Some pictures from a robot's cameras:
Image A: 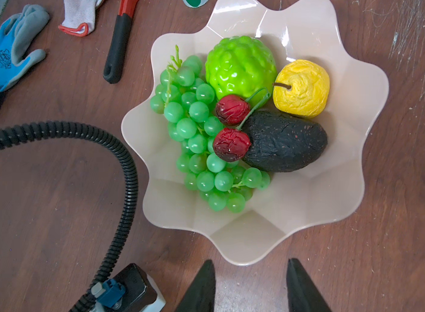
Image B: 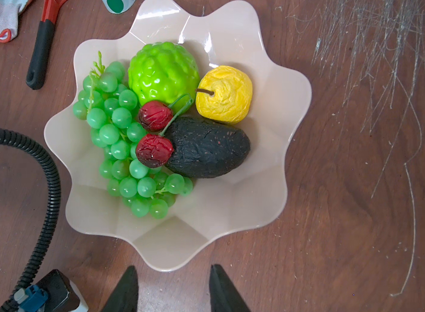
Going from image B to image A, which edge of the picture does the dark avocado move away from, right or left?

left

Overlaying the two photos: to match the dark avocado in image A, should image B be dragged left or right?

right

